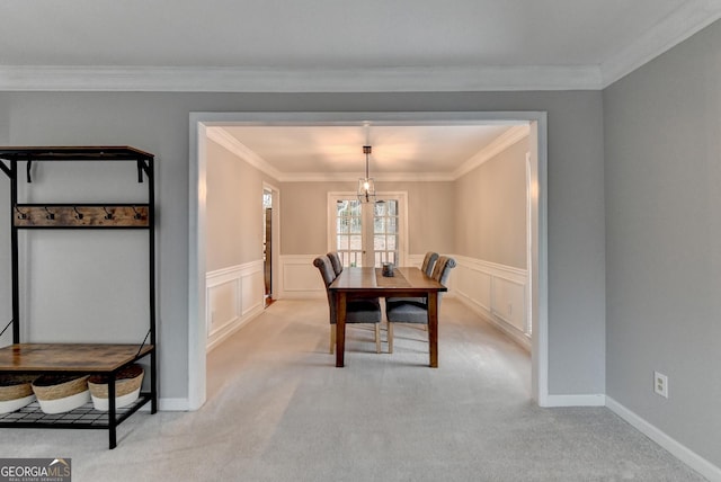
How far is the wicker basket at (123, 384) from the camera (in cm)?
222.9
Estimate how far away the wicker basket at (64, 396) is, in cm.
216.2
